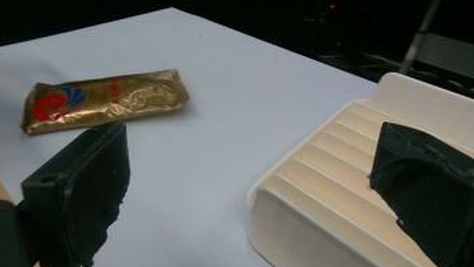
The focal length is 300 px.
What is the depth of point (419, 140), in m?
0.07
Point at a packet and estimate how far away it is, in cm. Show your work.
Location: (78, 104)
Endpoints: (24, 111), (182, 87)
Size in the image = √((182 − 24)² + (111 − 87)²) = 160 px
Real size ≈ 19.1 cm
Depth = focal length × real size ÷ size in the image = 300 × 19.1 ÷ 160 = 35.8 cm
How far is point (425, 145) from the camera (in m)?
0.07
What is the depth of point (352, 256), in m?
0.16
